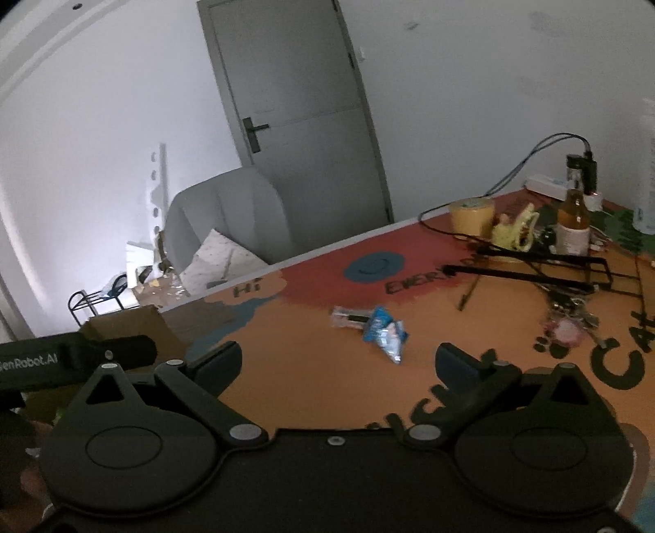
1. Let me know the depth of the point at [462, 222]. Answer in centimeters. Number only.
45.9
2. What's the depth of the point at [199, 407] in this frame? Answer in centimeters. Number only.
6.3
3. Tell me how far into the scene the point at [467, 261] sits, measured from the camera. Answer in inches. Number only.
16.4
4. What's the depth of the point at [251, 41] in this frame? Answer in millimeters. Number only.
1460
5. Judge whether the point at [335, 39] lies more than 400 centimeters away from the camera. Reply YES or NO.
NO.
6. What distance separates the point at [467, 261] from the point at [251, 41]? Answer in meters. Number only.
1.897
